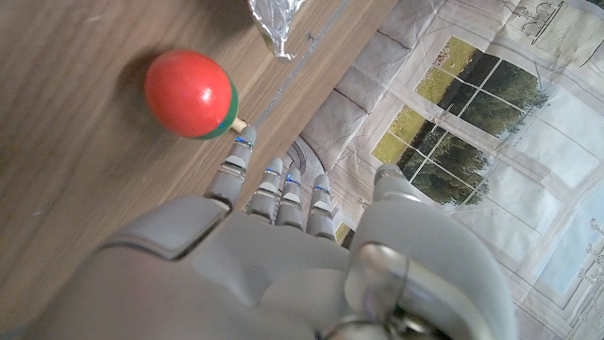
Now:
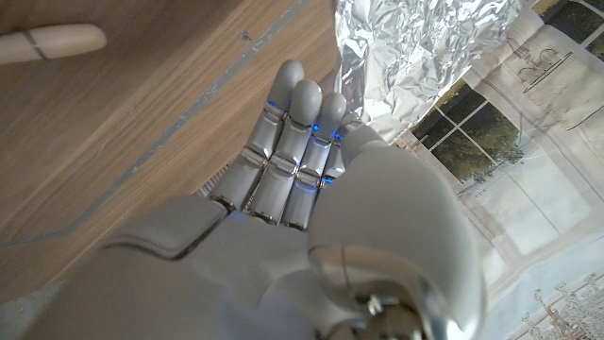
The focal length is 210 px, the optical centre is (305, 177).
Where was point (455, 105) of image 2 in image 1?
[471, 70]
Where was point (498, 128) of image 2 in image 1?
[518, 80]
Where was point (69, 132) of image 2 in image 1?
[186, 149]
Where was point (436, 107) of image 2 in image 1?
[454, 76]
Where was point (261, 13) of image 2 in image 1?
[322, 13]
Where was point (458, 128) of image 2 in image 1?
[480, 90]
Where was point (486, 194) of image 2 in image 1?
[523, 141]
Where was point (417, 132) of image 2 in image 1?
[442, 103]
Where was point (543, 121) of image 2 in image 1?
[556, 64]
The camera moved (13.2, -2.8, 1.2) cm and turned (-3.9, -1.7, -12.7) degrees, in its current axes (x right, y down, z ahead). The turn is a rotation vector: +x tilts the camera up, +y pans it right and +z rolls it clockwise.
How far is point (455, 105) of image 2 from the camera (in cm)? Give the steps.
Match in image 1: (471, 70)
Lens distortion: small, but non-square pixels can throw off triangulation
Depth ≈ 47.9 cm
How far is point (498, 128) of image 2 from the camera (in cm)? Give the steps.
Match in image 1: (518, 80)
Lens distortion: small, but non-square pixels can throw off triangulation
Depth ≈ 44.7 cm
